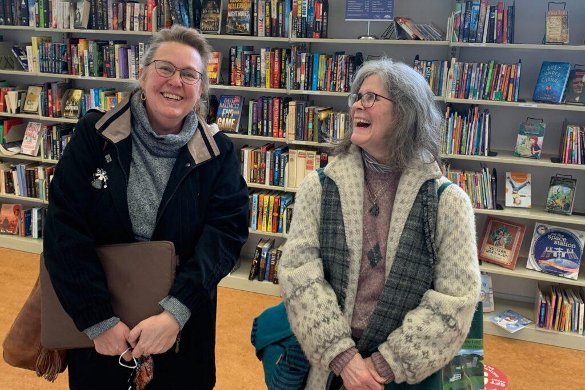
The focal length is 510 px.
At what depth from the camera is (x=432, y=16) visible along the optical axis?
3.37 metres

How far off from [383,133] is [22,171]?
3743 millimetres

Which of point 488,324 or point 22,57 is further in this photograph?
point 22,57

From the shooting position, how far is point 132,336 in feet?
4.67

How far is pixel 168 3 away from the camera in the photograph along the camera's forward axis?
3.62m

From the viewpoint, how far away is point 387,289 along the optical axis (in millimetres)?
1367

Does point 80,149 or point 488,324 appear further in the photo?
point 488,324

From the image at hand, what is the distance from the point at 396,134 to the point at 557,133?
7.70 ft

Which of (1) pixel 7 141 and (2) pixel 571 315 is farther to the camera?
(1) pixel 7 141

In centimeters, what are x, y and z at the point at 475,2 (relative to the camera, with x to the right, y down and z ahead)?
(108, -114, 304)

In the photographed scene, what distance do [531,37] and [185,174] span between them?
8.77 feet

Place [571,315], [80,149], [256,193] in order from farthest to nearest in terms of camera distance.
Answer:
[256,193], [571,315], [80,149]

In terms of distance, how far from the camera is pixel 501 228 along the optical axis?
338 centimetres

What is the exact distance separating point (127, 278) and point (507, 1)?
9.60ft

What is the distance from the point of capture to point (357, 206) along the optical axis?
4.67 feet

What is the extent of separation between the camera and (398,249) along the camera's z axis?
4.49 feet

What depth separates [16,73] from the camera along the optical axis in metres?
4.07

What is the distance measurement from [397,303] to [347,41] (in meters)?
2.28

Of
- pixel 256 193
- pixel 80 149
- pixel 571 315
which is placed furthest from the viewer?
pixel 256 193

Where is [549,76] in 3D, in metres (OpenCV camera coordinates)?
(1.53, -0.70, 3.05)

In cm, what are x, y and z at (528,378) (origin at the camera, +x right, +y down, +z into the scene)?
(130, 102, 283)

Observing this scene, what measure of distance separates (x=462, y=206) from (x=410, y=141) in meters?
0.23

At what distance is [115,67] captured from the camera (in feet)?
12.7
